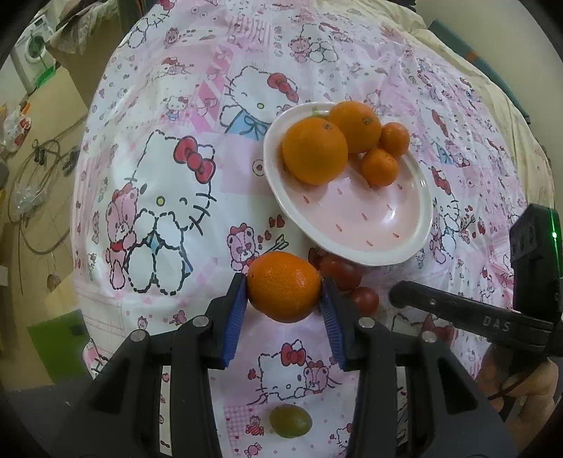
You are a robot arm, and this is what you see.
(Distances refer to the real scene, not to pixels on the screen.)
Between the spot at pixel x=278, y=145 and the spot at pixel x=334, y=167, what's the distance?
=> 0.056 m
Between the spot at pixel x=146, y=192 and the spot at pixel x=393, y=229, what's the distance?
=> 0.236 m
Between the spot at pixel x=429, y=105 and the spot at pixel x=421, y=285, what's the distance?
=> 0.371 m
